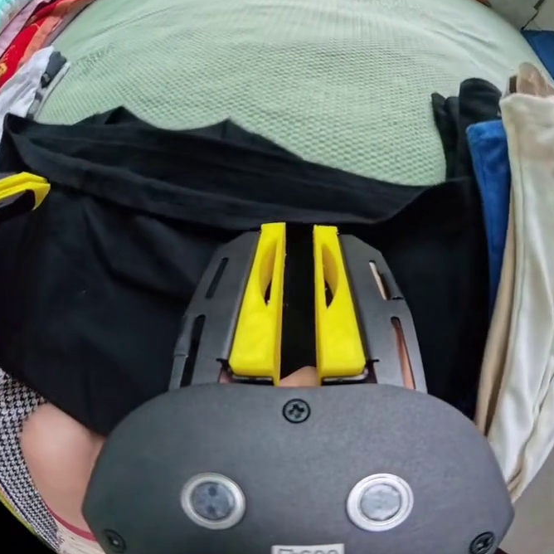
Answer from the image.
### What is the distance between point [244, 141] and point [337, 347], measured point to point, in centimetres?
about 17.4cm

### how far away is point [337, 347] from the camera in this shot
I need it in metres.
about 0.068m

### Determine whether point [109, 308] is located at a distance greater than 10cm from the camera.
yes

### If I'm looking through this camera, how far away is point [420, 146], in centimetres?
about 17.4cm

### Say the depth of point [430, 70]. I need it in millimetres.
about 179mm

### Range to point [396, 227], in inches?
about 6.0in

